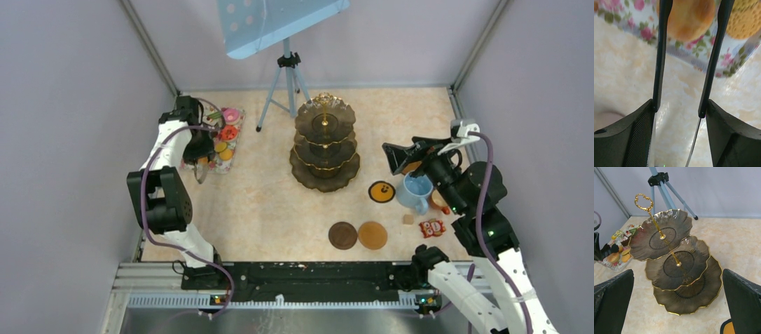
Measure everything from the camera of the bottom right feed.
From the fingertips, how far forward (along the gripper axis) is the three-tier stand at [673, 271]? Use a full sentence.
The remaining forward travel before the fingers are even with the three-tier stand at [673, 271] is 166 mm.
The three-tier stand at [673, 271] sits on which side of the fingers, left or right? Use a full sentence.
Aligning the TCP with the three-tier stand at [673, 271] requires a shift to the left.
